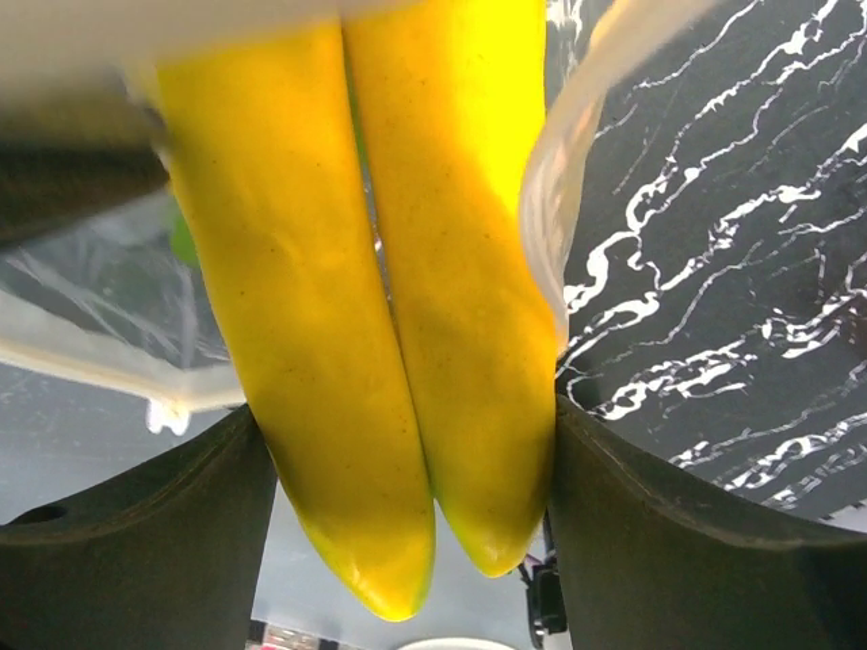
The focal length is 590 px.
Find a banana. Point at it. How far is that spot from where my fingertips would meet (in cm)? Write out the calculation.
Where the fingertips would meet: at (410, 406), depth ≈ 14.9 cm
Banana: at (251, 95), depth ≈ 8.9 cm
Ahead = object depth − fingertip depth = 8.9 − 14.9 = -6.0 cm
Right of the fingertips ≈ -2.4 cm
Down from the fingertips ≈ -5.5 cm
Total distance = √(ahead² + right² + down²) = √((-6.0)² + (-2.4)² + (-5.5)²) = 8.5 cm
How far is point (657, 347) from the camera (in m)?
0.39
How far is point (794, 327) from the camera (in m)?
0.37
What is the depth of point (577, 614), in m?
0.11
